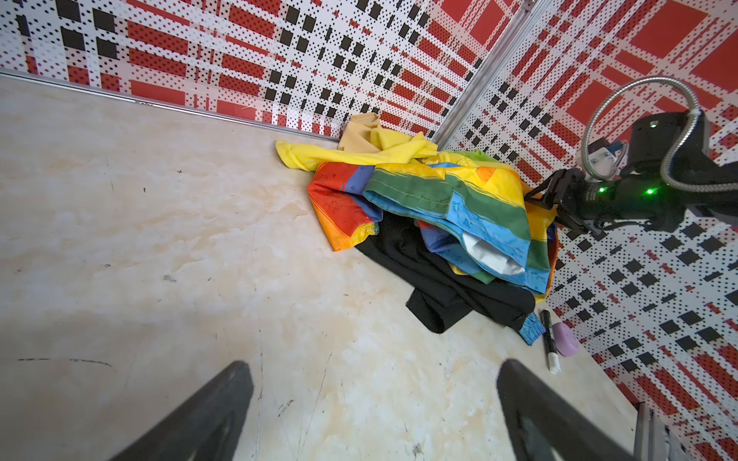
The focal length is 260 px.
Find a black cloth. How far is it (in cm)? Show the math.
Pixel: (447, 295)
Edge pixels: (366, 240), (502, 324)
Span in the image = sqrt((502 - 366)**2 + (324 - 240)**2) = 160 px
True span ~ 26.2 cm
Distance = focal length * true span / span in the image = 260 * 26.2 / 160 = 42.6 cm
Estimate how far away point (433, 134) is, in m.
0.804
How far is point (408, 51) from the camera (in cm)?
57.2
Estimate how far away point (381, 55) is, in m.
0.551
